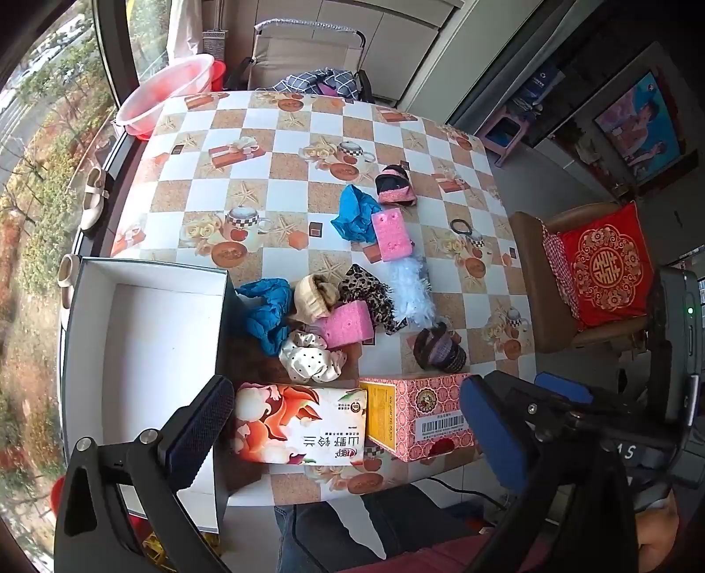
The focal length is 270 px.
Euclidean the spot at (343, 511)–the spot at (569, 280) (cm) ... 118.9
viewer distance to the spot at (525, 469) (cm) ... 5.4
depth separation the spot at (481, 267) to the spot at (569, 280) (cm) ... 24.1
measured distance the spot at (525, 469) to the spot at (513, 164) (cm) ... 216.5
deeper object, the spot at (513, 164) vs the spot at (343, 511) ... spot at (513, 164)
range the spot at (356, 205) to the spot at (422, 213) (cm) ... 16.0
